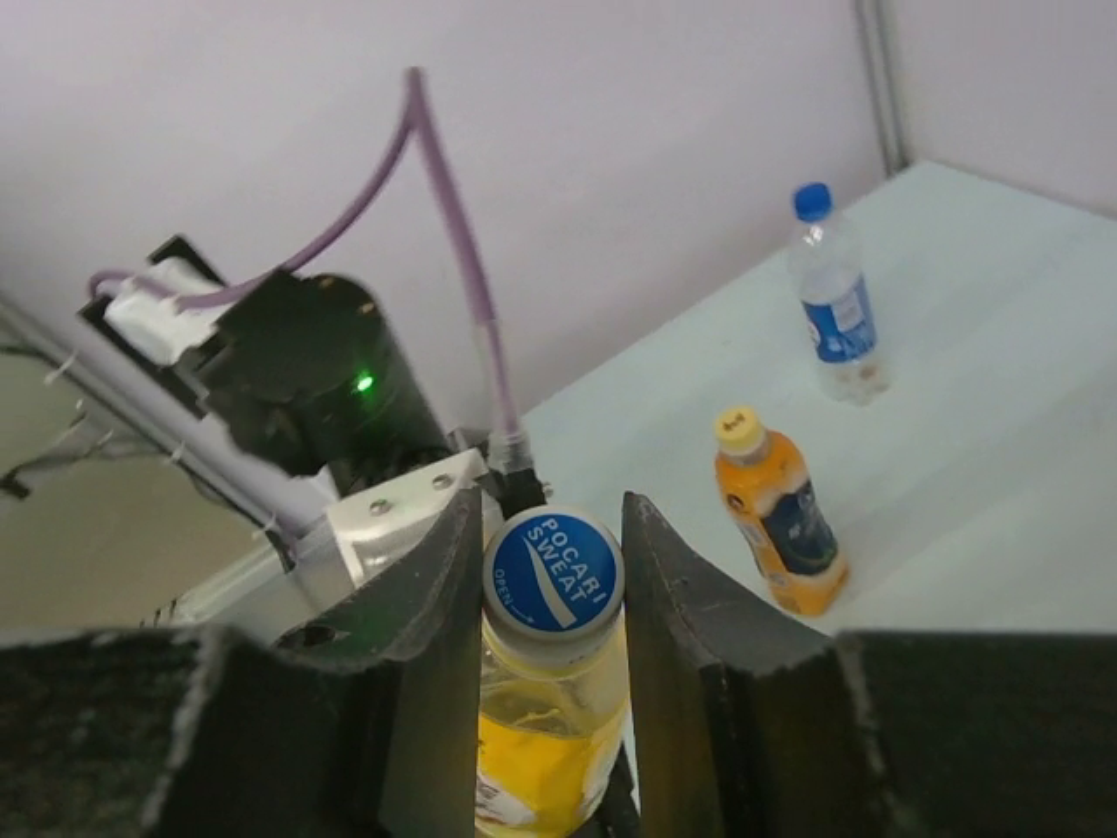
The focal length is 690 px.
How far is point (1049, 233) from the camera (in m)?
0.729
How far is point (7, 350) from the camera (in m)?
0.724
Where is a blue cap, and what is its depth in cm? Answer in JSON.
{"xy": [552, 580], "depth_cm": 12.5}
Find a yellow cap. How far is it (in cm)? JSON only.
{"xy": [739, 428], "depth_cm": 44.5}
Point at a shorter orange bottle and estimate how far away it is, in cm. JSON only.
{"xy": [765, 487], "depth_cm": 45.9}
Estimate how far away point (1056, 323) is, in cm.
64.8
